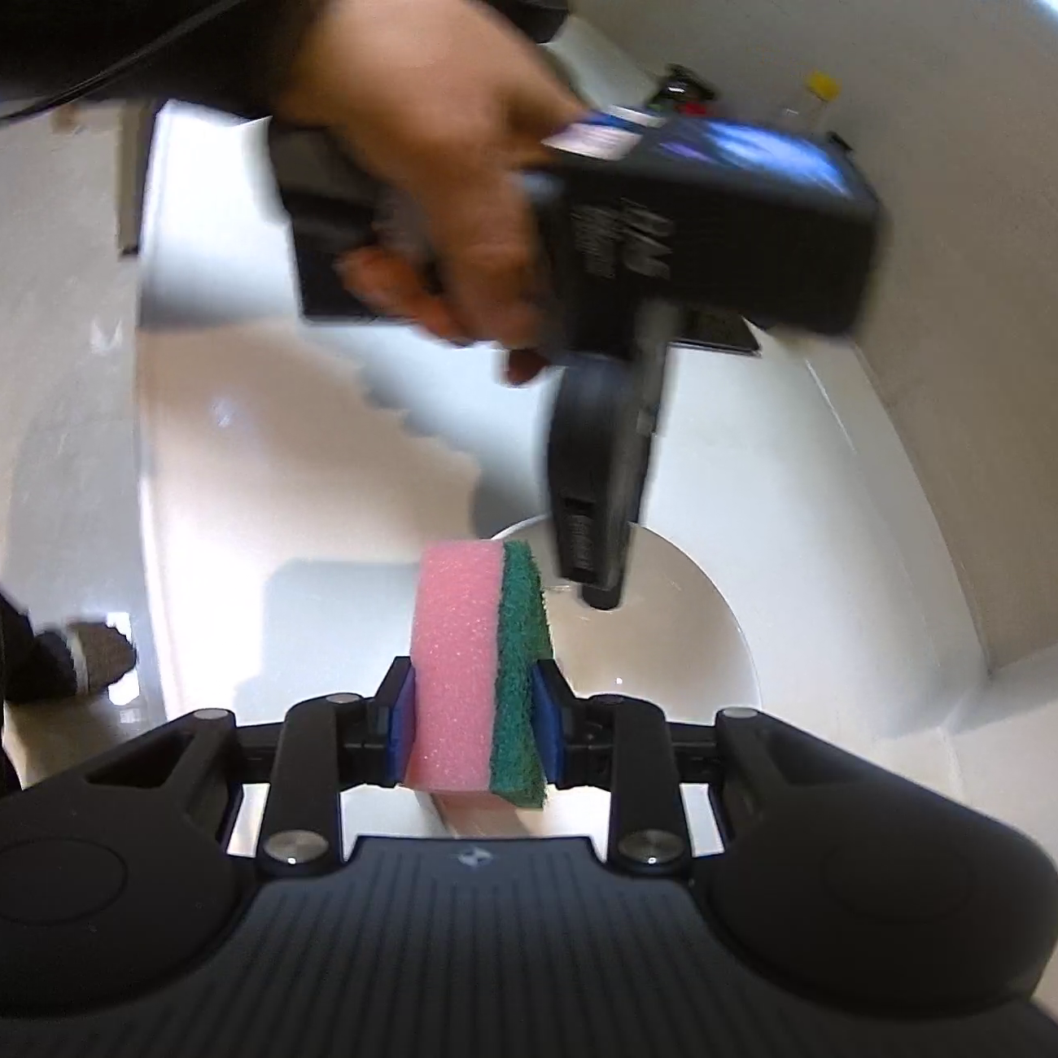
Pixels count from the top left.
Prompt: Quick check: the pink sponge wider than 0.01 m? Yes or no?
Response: yes

